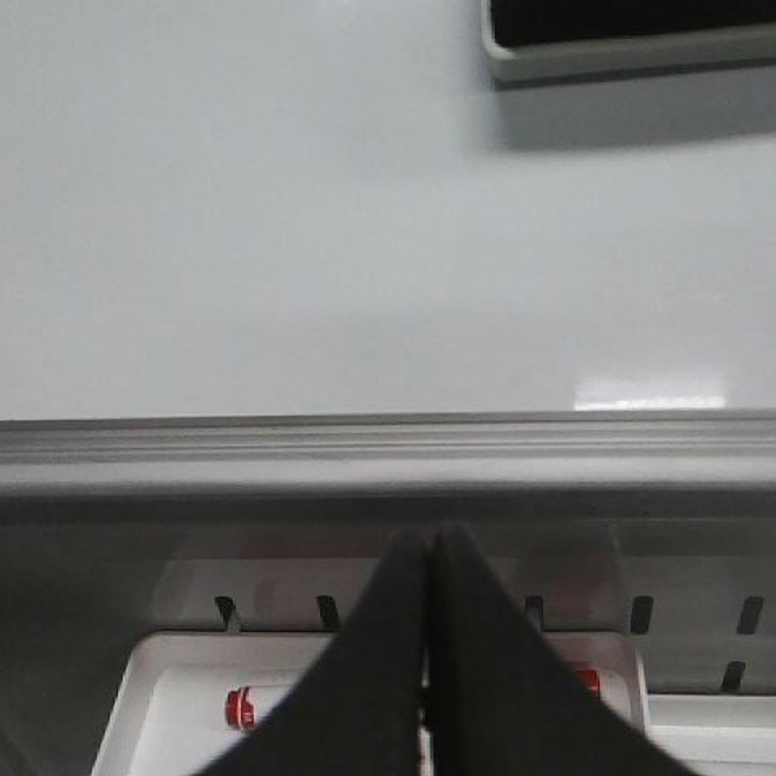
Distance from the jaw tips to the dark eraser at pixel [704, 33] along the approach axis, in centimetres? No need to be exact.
Approx. 11 centimeters.

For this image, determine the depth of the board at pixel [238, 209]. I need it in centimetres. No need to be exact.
Approx. 21 centimeters.

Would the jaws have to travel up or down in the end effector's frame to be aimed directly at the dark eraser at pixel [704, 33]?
Up.

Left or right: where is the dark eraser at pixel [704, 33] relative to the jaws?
Right.

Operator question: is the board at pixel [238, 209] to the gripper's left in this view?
Yep.

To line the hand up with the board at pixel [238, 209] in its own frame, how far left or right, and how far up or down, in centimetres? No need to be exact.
Left 5 centimeters, then up 4 centimeters.

